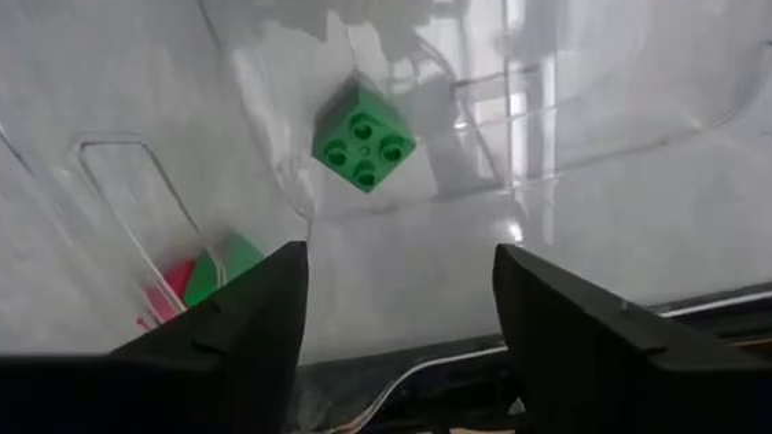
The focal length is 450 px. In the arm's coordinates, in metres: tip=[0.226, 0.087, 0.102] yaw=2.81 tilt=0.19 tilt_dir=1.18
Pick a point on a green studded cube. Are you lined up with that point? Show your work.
Green studded cube: pixel (364, 146)
Where the gripper would land: (388, 114)
Error right in the picture ≈ -0.009 m
Error up in the picture ≈ -0.013 m
Picture right, in the arm's axes = (cos(yaw), sin(yaw)) = (cos(2.81), sin(2.81)) = (-0.946, 0.326)
Picture up, in the arm's axes = (-sin(yaw), cos(yaw)) = (-0.326, -0.946)
Move = error right × picture right + error up × picture up = -0.009 × (-0.946, 0.326) + (-0.013) × (-0.326, -0.946) = (0.013, 0.009) m
New position = tip + move = (0.226, 0.087) + (0.013, 0.009) = (0.239, 0.096) m
Length of the move = √(0.013² + 0.009²) = 0.016 m
Lined up (within 0.02 m)? 0.016 < 0.02, so yes
